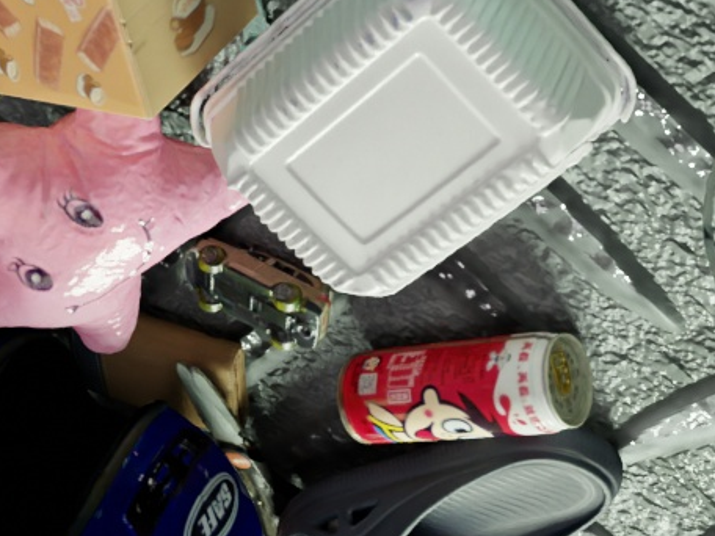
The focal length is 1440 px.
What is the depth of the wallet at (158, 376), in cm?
91.1
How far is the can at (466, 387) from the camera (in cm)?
77.9
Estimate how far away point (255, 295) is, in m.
0.795
